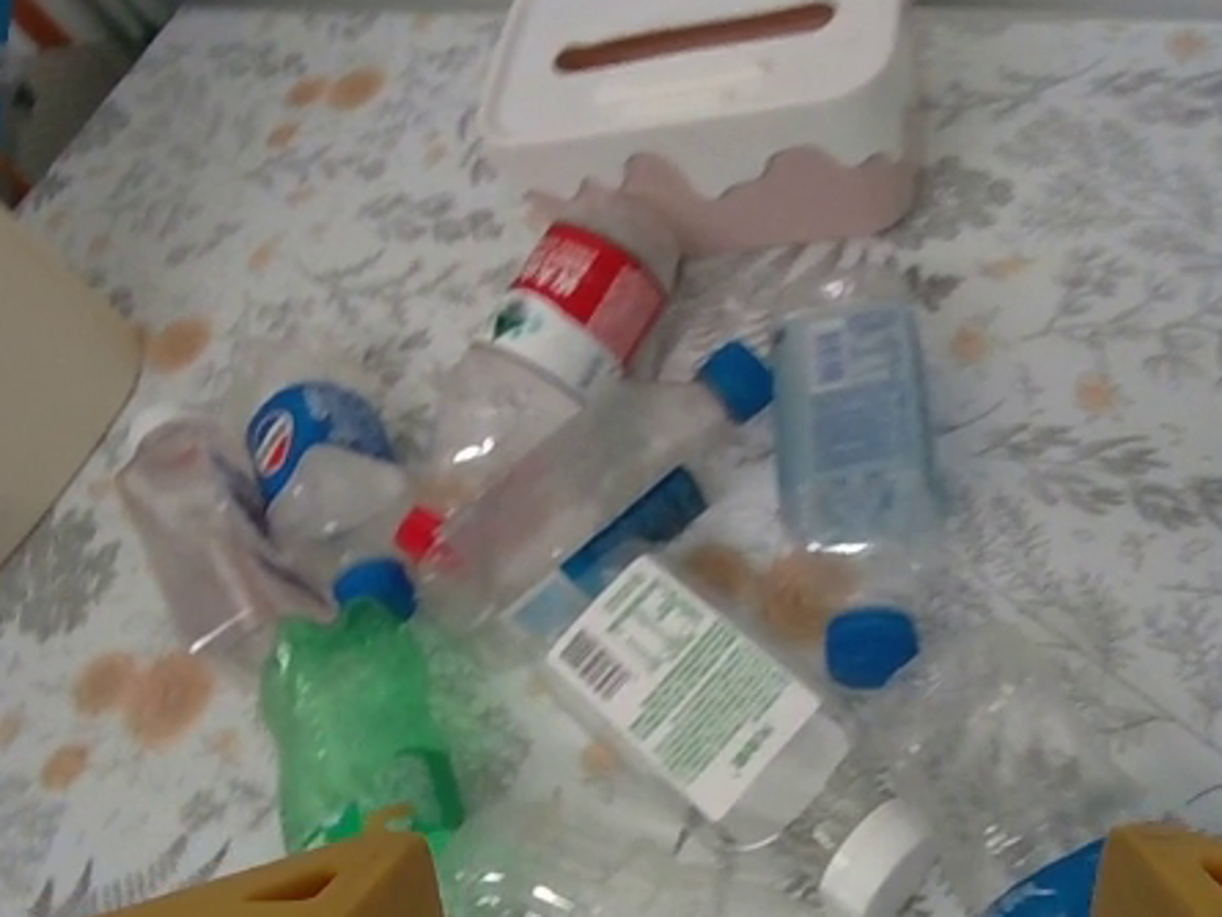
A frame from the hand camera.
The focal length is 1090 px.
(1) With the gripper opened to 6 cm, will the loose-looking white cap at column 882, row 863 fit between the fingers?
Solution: Yes
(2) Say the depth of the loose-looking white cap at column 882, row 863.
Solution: About 0.322 m
